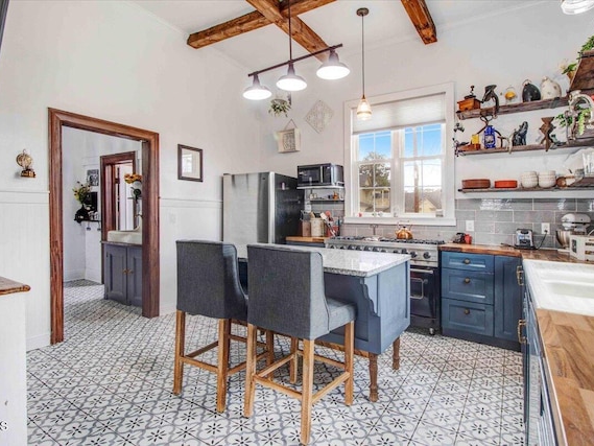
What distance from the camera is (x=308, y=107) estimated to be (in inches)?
195

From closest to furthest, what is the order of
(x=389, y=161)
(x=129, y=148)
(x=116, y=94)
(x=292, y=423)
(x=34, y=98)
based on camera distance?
(x=292, y=423), (x=34, y=98), (x=116, y=94), (x=389, y=161), (x=129, y=148)

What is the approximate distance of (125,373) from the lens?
103 inches

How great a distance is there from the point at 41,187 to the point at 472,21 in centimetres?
456

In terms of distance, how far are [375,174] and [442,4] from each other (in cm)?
194

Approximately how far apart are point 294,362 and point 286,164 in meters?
3.36

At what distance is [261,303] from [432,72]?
347 centimetres

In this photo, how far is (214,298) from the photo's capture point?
2.14m

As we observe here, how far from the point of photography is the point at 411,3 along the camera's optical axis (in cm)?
324

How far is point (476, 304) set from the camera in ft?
10.3

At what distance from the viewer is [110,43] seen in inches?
140

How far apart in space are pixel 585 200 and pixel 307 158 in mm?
3186

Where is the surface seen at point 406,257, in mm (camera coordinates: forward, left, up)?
(2447, -777, -244)

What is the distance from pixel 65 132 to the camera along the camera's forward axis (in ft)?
19.7

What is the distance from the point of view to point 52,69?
10.3ft

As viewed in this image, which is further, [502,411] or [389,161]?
[389,161]

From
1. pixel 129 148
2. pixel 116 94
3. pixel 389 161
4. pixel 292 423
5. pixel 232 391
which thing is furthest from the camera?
pixel 129 148

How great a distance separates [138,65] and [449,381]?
419 cm

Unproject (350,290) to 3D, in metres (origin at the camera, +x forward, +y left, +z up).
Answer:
(2.30, -0.35, -0.45)

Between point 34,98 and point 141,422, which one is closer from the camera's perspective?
point 141,422

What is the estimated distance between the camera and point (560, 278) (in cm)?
182

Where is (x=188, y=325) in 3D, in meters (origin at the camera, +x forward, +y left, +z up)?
(3.78, 1.16, -1.10)

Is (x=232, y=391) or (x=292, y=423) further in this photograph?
(x=232, y=391)
